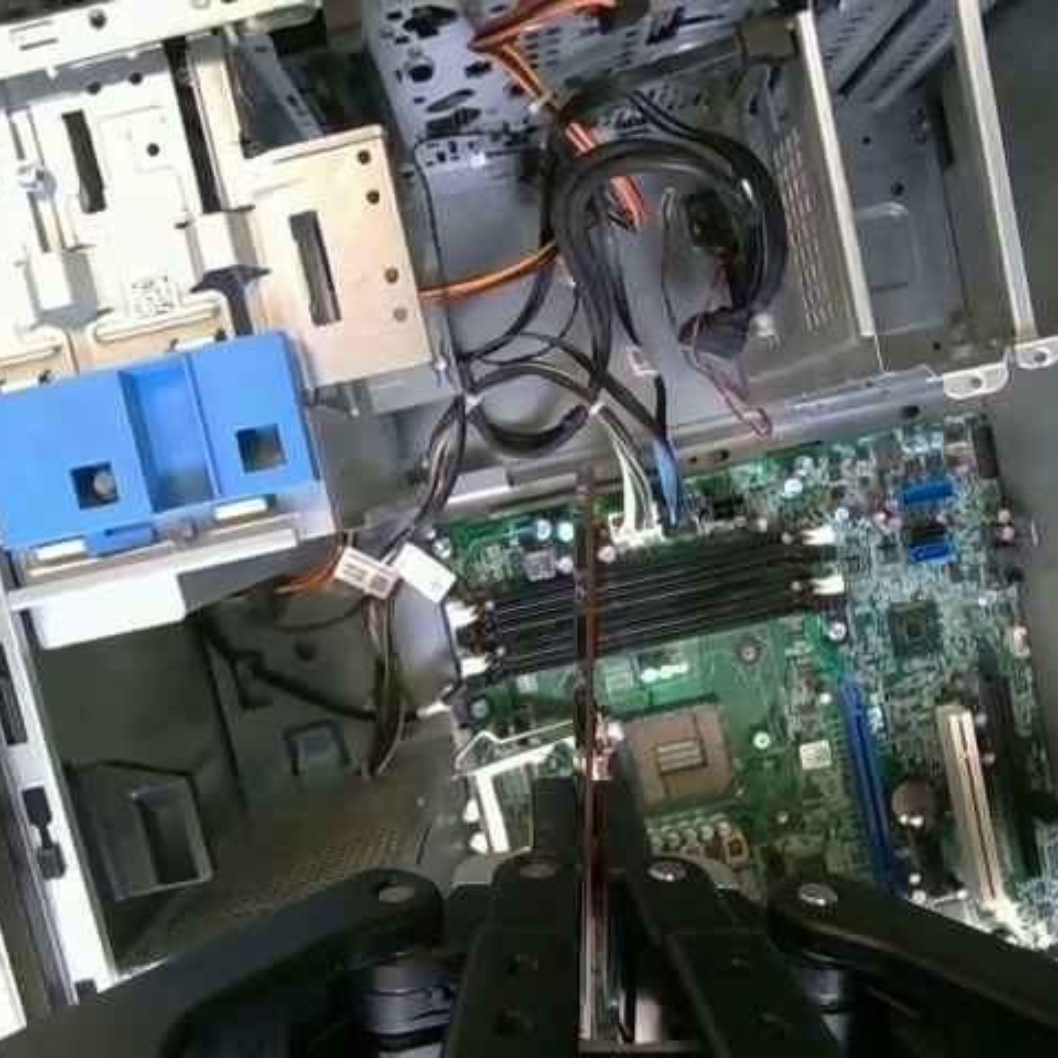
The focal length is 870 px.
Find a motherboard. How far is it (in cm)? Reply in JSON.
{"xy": [816, 677], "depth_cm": 37.6}
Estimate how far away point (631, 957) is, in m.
0.105
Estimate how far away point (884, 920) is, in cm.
9.8
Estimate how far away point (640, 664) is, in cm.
37.5
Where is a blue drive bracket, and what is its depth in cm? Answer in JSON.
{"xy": [95, 457], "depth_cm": 21.6}
